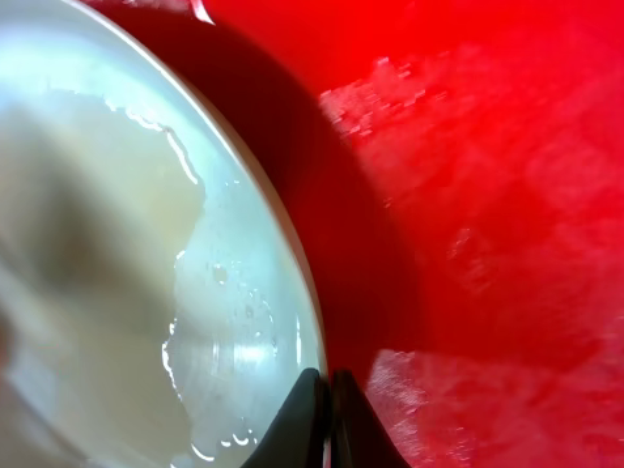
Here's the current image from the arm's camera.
<question>For the log: distance between the point at (257, 357) and the point at (582, 200), in centimetres? Leave out the unit.</question>
<answer>8.8</answer>
<question>For the log: distance between the point at (526, 203) and the point at (280, 35), in centimetres? Leave out the unit.</question>
<answer>6.4</answer>
<question>For the log: distance between the point at (474, 311) and the point at (42, 38), in centimetres? Leave out the unit.</question>
<answer>12.9</answer>
<question>Find the depth of the point at (257, 357). Report lengths in centimetres. Leave out the unit.</question>
<answer>11.9</answer>
<question>I need to know which is nearer the camera, the point at (526, 203) or the point at (42, 38).</question>
<answer>point at (526, 203)</answer>
<question>Estimate the camera's range to the point at (582, 200). Report lengths in centimetres. Leave out the unit.</question>
<answer>7.9</answer>
<question>Tell me the distance from the camera to the point at (280, 35). Report lengths in centimetres. Leave out the unit.</question>
<answer>9.4</answer>
<question>How far is the point at (380, 450) from where the picture was taken, in centimetres? Leave out the unit.</question>
<answer>5.9</answer>
